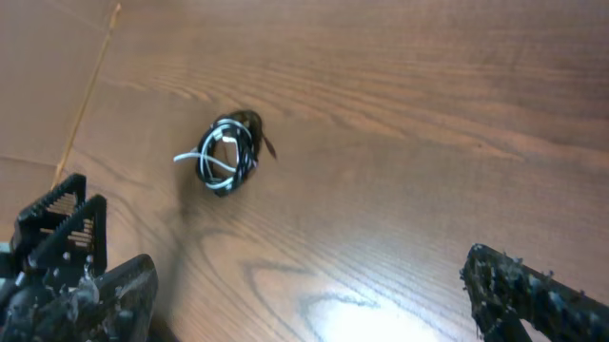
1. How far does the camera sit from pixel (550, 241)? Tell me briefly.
Close to 0.254m.
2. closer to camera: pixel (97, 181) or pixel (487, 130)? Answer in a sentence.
It's pixel (487, 130).
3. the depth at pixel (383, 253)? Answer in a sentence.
That's 0.326m.
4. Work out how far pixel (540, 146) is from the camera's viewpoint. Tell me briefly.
Somewhere near 0.271m.
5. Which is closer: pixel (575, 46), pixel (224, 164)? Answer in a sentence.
Pixel (575, 46) is nearer.
